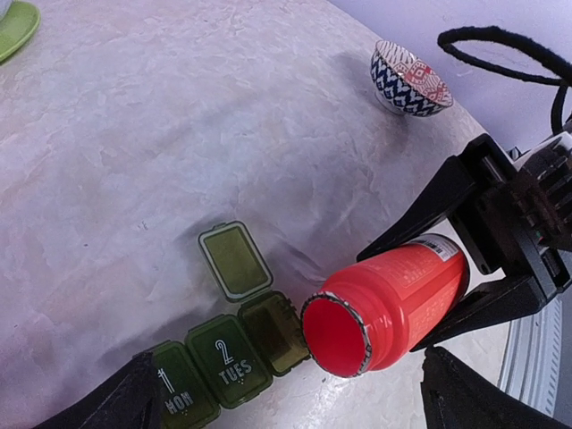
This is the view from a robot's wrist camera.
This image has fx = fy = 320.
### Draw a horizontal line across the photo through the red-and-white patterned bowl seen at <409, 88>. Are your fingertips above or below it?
The fingertips appear below the red-and-white patterned bowl seen at <409, 88> in the photo.

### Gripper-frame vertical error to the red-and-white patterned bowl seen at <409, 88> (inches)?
Go 3.0 inches up.

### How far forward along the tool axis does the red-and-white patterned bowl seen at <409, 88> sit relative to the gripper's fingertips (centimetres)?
Around 26.1 centimetres forward.

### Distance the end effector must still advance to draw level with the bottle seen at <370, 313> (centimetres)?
Something like 2.6 centimetres.

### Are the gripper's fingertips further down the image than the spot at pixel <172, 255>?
Yes.

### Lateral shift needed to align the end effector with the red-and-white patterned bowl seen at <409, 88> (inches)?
It's 5.0 inches to the right.

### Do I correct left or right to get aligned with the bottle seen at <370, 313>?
The bottle seen at <370, 313>? right.

